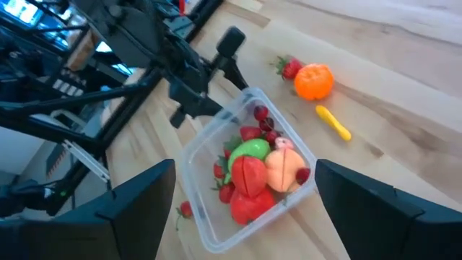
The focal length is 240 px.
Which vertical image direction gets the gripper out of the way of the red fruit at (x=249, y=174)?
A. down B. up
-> B.
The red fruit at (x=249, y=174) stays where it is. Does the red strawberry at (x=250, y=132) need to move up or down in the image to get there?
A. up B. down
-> B.
